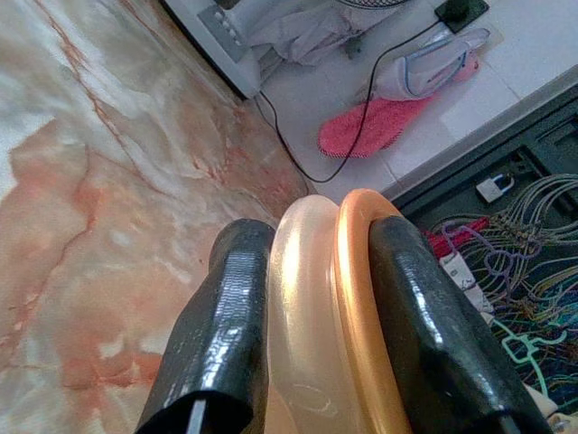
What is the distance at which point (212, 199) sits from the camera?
37.8 cm

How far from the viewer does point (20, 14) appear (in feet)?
0.899

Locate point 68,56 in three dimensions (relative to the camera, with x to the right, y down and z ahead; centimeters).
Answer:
(-18.0, -12.8, 29.2)

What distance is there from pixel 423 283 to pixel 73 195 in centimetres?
22.2

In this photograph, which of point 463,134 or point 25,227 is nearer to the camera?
point 25,227

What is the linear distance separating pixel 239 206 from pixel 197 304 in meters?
0.364

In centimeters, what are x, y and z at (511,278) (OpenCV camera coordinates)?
(43.2, 12.3, 72.4)

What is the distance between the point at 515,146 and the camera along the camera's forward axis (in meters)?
0.788

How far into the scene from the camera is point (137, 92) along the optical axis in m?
0.357

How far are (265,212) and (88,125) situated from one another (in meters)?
0.259

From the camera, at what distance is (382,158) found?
81.4cm

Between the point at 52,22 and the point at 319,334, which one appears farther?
the point at 52,22

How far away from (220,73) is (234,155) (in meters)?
0.173

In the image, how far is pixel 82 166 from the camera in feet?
0.790

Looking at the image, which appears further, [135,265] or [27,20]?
[27,20]

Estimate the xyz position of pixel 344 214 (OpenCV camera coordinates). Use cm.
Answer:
(1.2, 0.0, 8.8)

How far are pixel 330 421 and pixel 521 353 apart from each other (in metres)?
0.773

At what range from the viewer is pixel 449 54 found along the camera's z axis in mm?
750

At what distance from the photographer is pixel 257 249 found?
0.081 metres

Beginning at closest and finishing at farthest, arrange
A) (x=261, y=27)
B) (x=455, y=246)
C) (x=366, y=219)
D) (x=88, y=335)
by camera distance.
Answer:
(x=366, y=219) → (x=88, y=335) → (x=455, y=246) → (x=261, y=27)

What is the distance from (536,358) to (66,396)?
77.3 cm

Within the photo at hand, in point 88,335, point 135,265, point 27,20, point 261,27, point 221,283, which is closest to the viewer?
point 221,283

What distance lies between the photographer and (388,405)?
61 millimetres
